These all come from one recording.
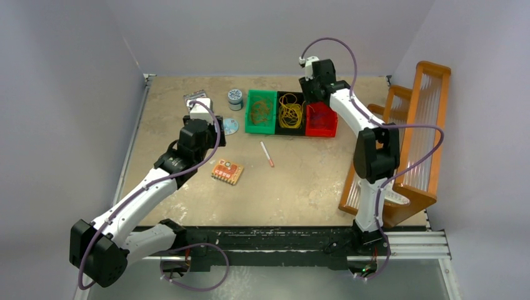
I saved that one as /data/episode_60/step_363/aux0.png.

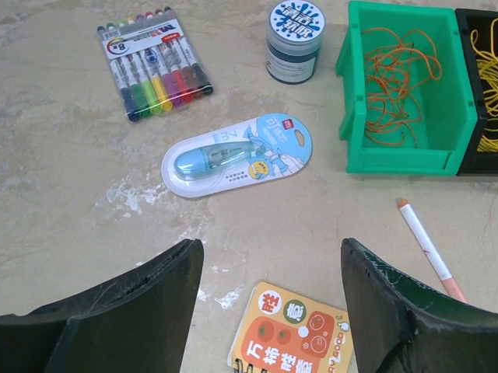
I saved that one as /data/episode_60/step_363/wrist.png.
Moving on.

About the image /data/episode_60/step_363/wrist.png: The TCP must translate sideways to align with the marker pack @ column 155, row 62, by 15 centimetres left.
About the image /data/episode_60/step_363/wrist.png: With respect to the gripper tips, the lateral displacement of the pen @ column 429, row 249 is 16 centimetres right.
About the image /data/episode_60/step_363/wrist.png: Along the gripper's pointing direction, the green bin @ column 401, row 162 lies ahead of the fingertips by 17 centimetres.
